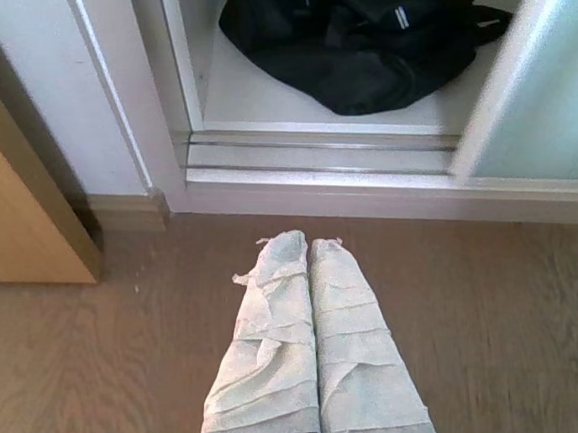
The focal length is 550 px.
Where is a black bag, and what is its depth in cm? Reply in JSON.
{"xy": [362, 33], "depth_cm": 75.3}
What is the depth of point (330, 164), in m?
0.773
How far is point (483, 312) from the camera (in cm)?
74.5
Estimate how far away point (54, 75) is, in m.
0.552
